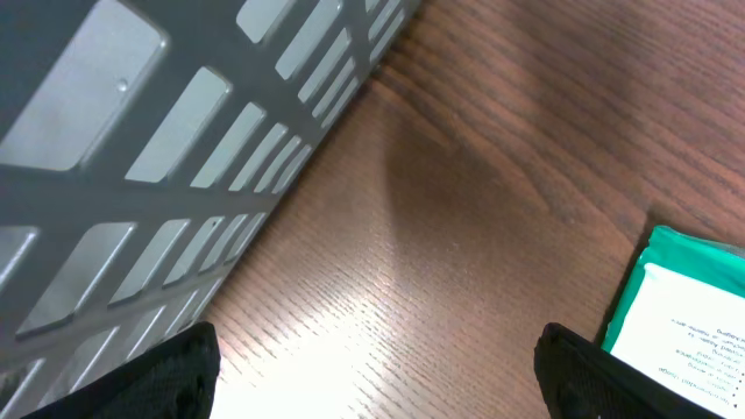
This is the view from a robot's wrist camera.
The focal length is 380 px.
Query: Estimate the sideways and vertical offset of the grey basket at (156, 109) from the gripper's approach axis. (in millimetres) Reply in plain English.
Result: The in-plane displacement from the gripper axis to the grey basket at (156, 109) amounts to 45 millimetres left and 56 millimetres up.
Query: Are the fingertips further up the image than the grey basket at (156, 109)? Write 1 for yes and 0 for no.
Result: 0.
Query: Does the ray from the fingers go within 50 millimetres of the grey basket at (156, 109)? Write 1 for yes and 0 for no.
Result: 0
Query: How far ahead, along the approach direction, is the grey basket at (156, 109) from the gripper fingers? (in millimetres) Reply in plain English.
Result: The along-axis distance from the fingertips to the grey basket at (156, 109) works out to 10 millimetres.
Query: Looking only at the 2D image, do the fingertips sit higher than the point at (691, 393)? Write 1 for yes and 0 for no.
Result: 1.
